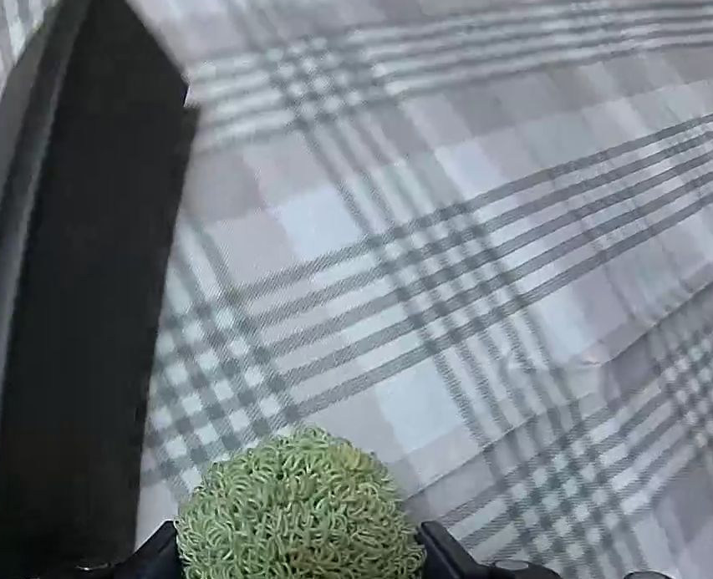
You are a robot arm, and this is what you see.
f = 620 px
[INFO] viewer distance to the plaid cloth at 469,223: 234 millimetres.
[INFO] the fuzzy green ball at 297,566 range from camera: 117 millimetres.
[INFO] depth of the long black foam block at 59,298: 138 millimetres.
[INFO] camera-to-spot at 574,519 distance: 205 millimetres.
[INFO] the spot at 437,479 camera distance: 194 millimetres.
